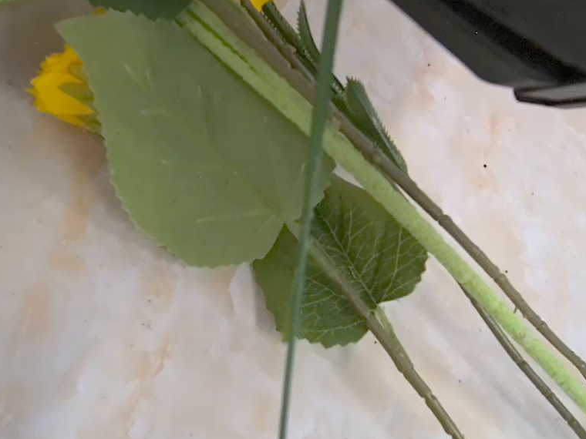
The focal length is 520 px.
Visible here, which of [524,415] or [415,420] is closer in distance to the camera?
[415,420]

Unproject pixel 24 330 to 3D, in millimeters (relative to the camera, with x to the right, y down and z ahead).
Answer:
(-81, 32, 150)

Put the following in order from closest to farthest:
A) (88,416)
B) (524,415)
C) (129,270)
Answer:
(88,416), (129,270), (524,415)

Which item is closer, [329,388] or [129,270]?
[129,270]

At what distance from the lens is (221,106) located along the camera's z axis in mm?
160

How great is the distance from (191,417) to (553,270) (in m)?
0.235

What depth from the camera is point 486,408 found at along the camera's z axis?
232 millimetres

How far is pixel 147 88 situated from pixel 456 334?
0.173 m

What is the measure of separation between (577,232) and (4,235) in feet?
1.074

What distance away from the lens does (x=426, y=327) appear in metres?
0.235

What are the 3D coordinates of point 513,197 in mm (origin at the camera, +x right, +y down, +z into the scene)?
(131, -11, 318)

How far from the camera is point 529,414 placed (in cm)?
24.5

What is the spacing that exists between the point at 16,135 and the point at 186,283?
0.244ft

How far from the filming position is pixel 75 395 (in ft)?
0.490

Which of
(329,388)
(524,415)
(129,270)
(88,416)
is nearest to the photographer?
(88,416)

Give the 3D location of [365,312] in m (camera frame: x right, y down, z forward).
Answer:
(0.026, 0.032, 0.188)

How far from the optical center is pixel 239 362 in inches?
7.13

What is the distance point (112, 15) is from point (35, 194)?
0.065 meters

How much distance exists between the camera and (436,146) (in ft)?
0.984

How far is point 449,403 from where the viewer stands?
22.2 centimetres

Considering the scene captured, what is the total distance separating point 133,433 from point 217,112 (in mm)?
96

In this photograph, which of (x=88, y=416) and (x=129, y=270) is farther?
(x=129, y=270)

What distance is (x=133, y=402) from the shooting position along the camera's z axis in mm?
157
